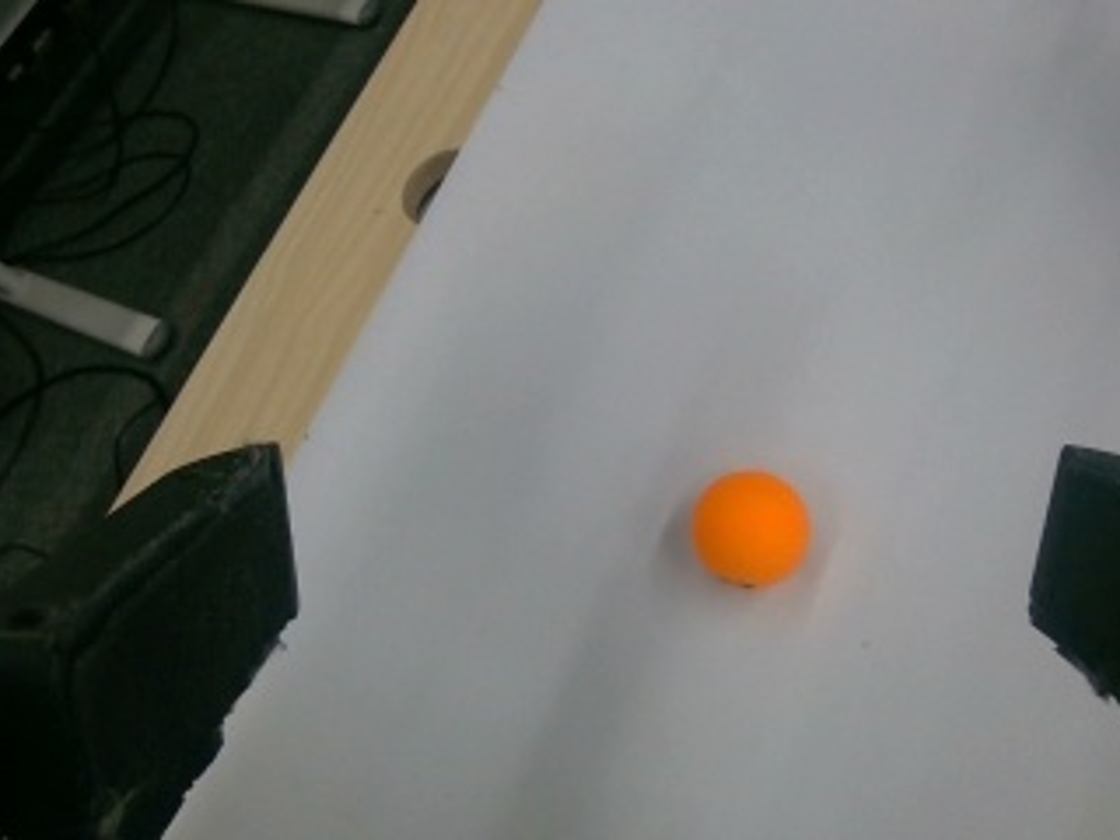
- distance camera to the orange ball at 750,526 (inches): 9.8
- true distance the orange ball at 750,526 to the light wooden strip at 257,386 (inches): 10.4
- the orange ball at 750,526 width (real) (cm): 3.7
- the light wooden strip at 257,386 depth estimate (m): 0.384
